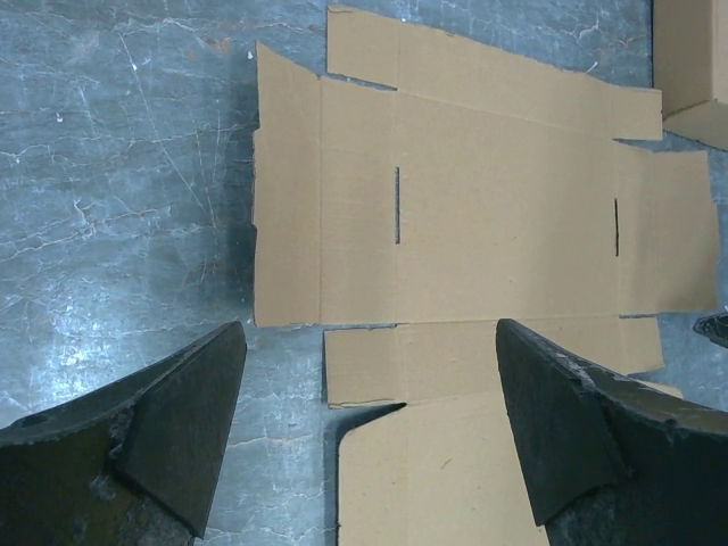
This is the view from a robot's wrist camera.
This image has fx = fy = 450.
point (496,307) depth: 37.6 centimetres
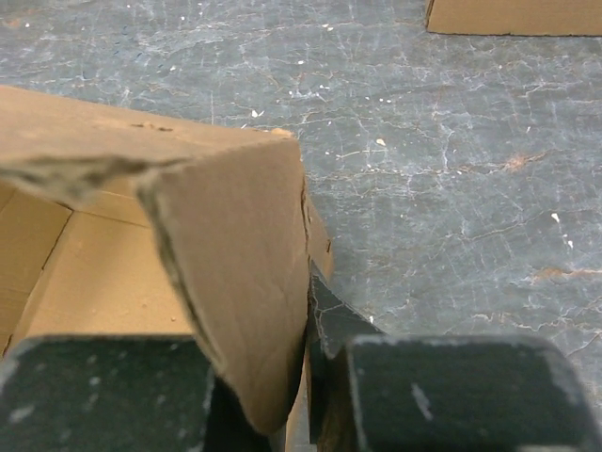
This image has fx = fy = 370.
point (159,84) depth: 38.5 centimetres
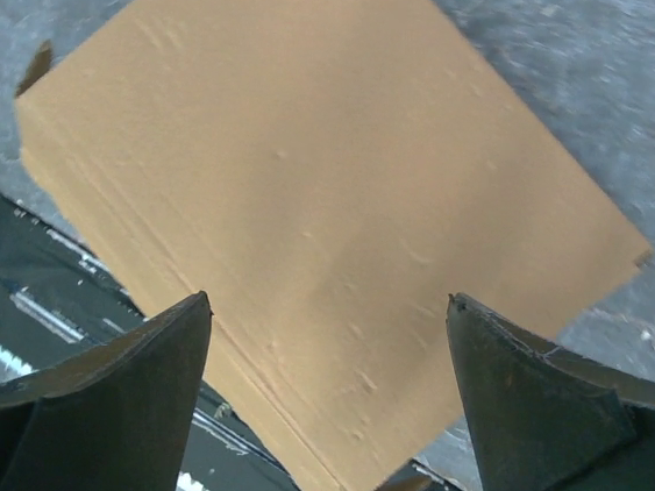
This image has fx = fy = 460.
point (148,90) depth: 21.6 centimetres
